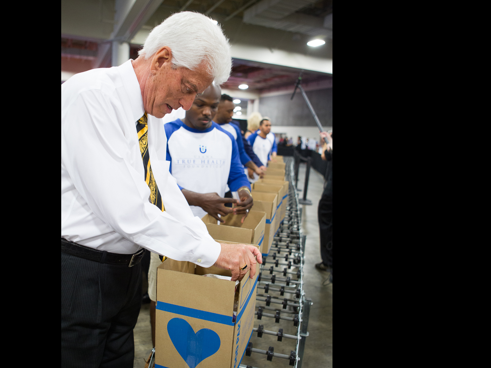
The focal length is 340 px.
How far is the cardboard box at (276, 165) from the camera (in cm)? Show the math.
Edge pixels: (267, 165), (285, 165)
Real size ≈ 27.0 cm
Apparent size = 285 - 267 = 18 px
Depth = focal length · real size / apparent size = 340 · 27.0 / 18 = 510.0 cm
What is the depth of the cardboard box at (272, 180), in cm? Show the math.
Edge pixels: (257, 181), (287, 181)
Real size ≈ 30.2 cm
Apparent size = 287 - 257 = 30 px
Depth = focal length · real size / apparent size = 340 · 30.2 / 30 = 342.3 cm
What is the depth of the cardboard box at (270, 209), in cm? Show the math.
Edge pixels: (267, 192), (265, 256)
Real size ≈ 40.0 cm
Apparent size = √((267 - 265)² + (256 - 192)²) = 64 px
Depth = focal length · real size / apparent size = 340 · 40.0 / 64 = 212.5 cm
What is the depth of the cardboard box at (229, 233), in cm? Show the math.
Edge pixels: (201, 219), (265, 224)
Real size ≈ 29.6 cm
Apparent size = √((265 - 201)² + (224 - 219)²) = 64 px
Depth = focal length · real size / apparent size = 340 · 29.6 / 64 = 157.2 cm
